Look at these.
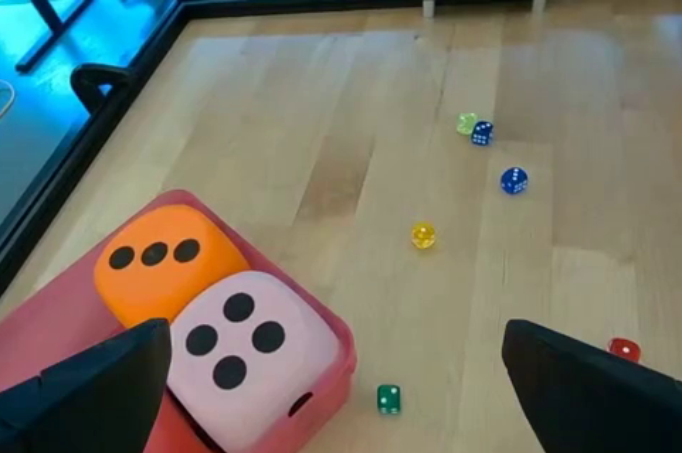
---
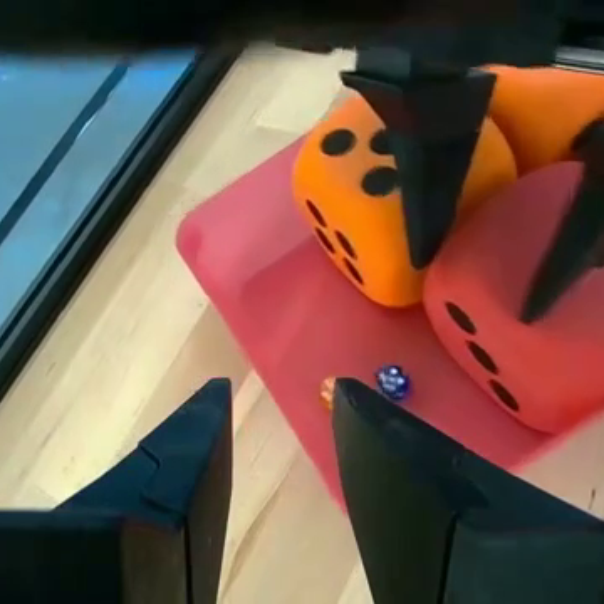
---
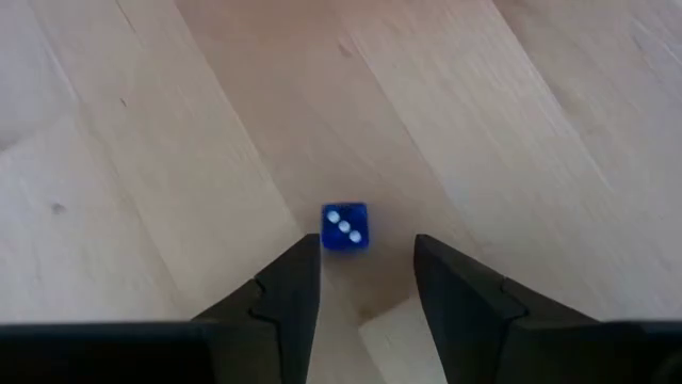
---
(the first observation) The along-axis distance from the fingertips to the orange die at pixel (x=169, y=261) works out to 170 millimetres.
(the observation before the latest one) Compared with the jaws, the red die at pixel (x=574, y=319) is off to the right.
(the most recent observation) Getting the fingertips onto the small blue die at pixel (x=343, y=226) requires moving 9 millimetres to the left, 10 millimetres up and 2 millimetres back.
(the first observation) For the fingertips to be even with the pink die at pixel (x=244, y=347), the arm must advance 113 millimetres.
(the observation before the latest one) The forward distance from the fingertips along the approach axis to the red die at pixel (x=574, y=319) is 86 millimetres.
